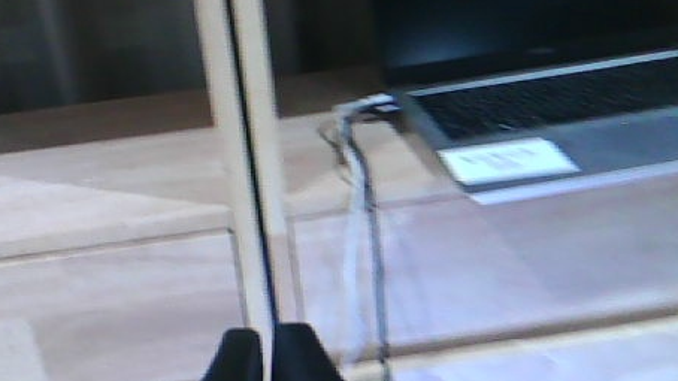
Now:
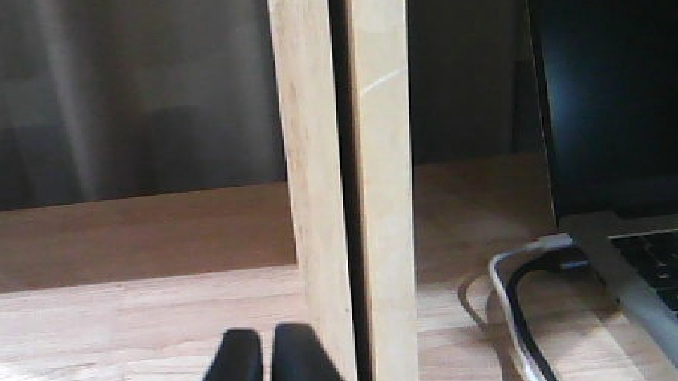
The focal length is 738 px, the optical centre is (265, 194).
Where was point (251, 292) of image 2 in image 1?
[189, 139]
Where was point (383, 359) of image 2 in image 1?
[257, 127]
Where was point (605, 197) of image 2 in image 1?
[414, 74]
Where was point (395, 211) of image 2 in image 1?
[257, 39]
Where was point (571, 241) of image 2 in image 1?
[389, 98]
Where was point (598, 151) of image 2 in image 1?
[408, 45]
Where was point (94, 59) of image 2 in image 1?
[71, 3]
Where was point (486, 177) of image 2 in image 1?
[350, 76]
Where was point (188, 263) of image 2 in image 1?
[147, 130]
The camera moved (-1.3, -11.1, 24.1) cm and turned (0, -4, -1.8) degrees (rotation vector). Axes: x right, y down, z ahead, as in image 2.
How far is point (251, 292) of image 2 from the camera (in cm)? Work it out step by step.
Match in image 1: (189, 139)
Lens distortion: small
Without the rotation = (189, 139) rotated by (0, 4, 1.8) degrees = (243, 138)
Disparity in y = 138 − 292 = -154 px
Pixels from centre = 138 − 194 = -56 px
Depth = (focal length × move down − pixels from centre × move ahead) / disparity = (738 × (-11.1) − (-56) × 24.1) / (-154) = (-8191.8 − (-1349.6)) / (-154) = -6842.2 / (-154) = 44.4 cm
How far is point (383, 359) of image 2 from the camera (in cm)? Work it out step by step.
Match in image 1: (257, 127)
Lens distortion: small
Without the rotation = (257, 127) rotated by (0, 4, 1.8) degrees = (311, 127)
Disparity in y = 127 − 359 = -232 px
Pixels from centre = 127 − 194 = -67 px
Depth = (focal length × move down − pixels from centre × move ahead) / disparity = (738 × (-11.1) − (-67) × 24.1) / (-232) = (-8191.8 − (-1614.7)) / (-232) = -6577.1 / (-232) = 28.3 cm
